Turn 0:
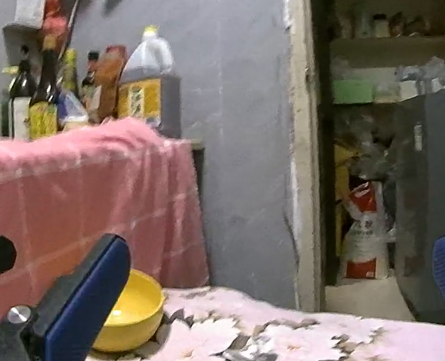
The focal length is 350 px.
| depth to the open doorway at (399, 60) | 1800 millimetres |
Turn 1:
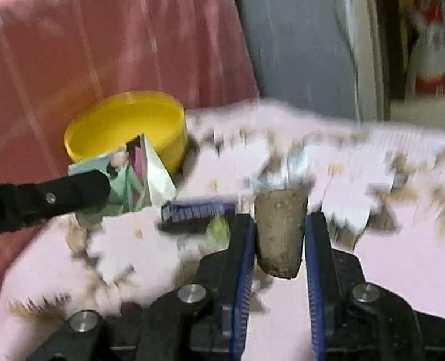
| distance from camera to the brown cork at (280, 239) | 113 millimetres |
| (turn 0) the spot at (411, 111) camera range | 1093 millimetres |
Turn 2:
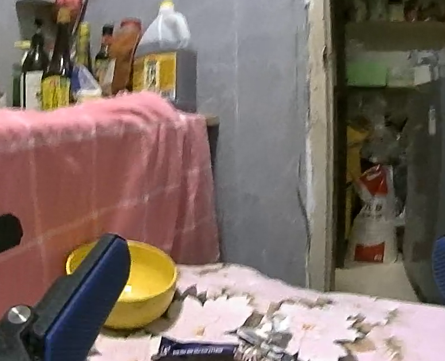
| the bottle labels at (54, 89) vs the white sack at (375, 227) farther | The white sack |
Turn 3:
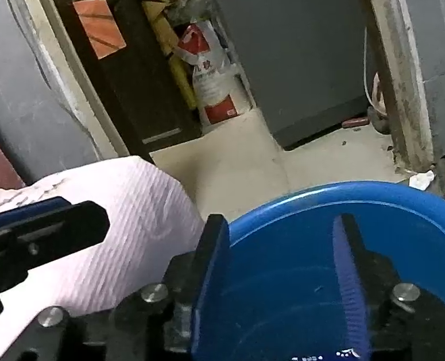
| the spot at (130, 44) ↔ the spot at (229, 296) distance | 1371 millimetres |
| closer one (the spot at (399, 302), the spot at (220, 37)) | The spot at (399, 302) |
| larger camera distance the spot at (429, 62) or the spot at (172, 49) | The spot at (172, 49) |
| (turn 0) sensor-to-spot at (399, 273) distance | 1395 millimetres |
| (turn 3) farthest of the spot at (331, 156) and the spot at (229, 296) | The spot at (331, 156) |
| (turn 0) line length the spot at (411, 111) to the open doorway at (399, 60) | 920 millimetres |
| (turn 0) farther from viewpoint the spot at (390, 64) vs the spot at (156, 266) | The spot at (390, 64) |
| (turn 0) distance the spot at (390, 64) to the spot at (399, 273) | 1210 millimetres |
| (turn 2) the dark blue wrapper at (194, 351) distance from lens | 315 millimetres |
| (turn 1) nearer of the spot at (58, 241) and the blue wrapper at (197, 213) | The blue wrapper at (197, 213) |
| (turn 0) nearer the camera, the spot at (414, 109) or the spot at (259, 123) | The spot at (259, 123) |
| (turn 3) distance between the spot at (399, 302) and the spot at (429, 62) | 788 millimetres |
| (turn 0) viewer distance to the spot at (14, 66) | 847 millimetres |
